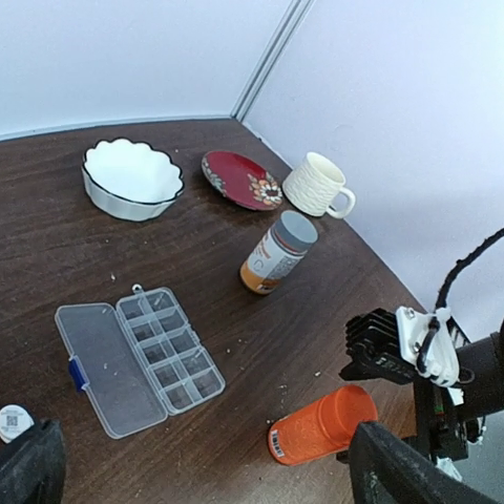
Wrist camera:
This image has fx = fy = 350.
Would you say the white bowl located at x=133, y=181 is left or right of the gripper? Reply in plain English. Measured against the claw, the white bowl located at x=133, y=181 lies left.
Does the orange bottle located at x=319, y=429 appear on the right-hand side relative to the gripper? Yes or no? Yes.
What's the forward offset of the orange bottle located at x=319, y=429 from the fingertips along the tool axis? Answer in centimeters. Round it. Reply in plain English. Looking down the gripper's axis, the fingertips are behind the orange bottle located at x=319, y=429 by 12 cm.
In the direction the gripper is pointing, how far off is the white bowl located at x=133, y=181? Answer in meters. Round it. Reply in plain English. Along the gripper's pointing direction, the white bowl located at x=133, y=181 lies ahead of the fingertips by 0.43 m.
